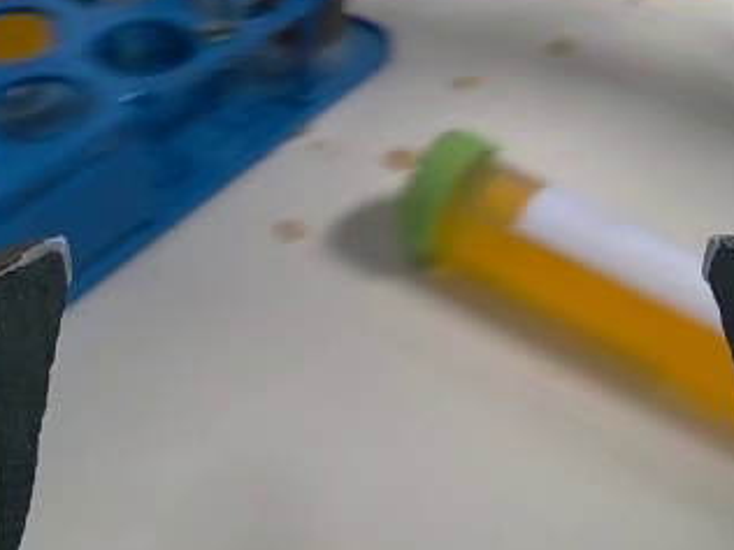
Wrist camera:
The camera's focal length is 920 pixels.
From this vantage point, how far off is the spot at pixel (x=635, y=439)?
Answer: ~8.2 inches.
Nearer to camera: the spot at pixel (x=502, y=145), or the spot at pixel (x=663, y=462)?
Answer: The spot at pixel (x=663, y=462).
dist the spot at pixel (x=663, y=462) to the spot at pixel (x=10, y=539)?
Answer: ~6.1 inches.
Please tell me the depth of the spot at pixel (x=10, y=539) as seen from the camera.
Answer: ~3.2 inches.
